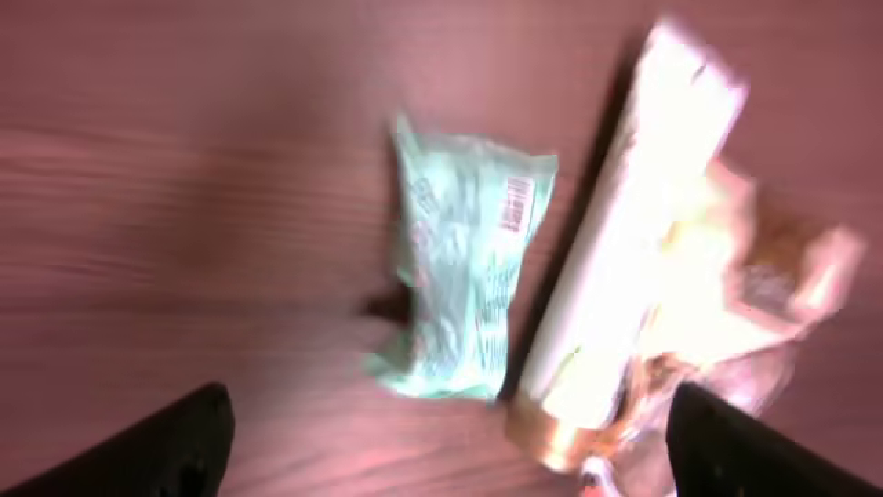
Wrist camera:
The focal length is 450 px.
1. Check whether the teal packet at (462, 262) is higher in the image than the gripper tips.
Yes.
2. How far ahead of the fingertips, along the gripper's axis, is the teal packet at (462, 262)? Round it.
11 cm.
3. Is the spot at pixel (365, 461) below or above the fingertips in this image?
Below.
